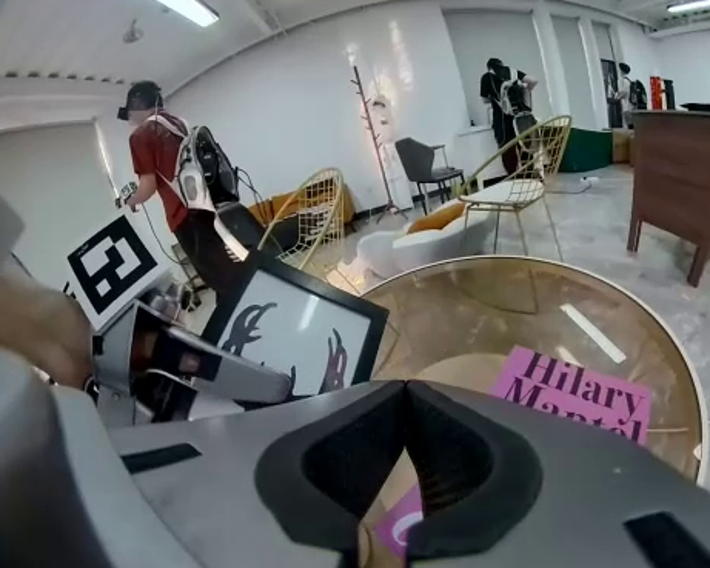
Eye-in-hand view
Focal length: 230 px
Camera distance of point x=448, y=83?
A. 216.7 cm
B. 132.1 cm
A
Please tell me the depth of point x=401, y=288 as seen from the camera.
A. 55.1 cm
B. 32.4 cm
A
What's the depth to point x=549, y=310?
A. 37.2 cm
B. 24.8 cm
A
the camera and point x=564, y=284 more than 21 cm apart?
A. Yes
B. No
A
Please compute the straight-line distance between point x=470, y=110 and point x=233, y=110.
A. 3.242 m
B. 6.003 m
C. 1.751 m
A
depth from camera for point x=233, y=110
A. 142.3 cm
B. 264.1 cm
B
